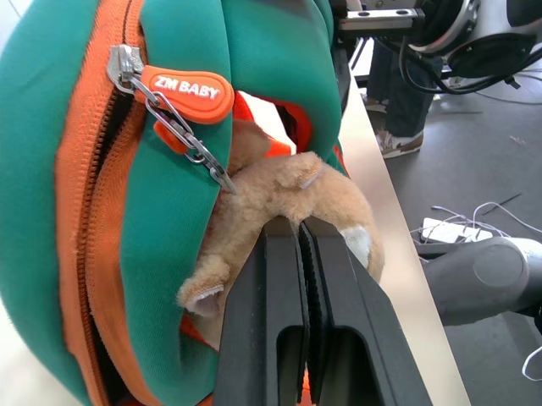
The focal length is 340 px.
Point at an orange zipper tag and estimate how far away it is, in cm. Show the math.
Location: (200, 95)
Edges: (151, 91), (233, 101)
Apparent span = √((233 − 151)² + (101 − 91)²) = 83 px
True span ≈ 2.1 cm
Depth = focal length × true span ÷ apparent span = 340 × 2.1 ÷ 83 = 8.6 cm
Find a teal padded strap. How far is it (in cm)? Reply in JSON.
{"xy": [44, 54], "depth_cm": 9.0}
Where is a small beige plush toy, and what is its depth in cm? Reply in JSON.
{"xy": [296, 188], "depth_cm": 10.2}
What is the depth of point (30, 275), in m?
0.091
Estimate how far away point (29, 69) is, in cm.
8.9
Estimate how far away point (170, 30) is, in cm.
9.1
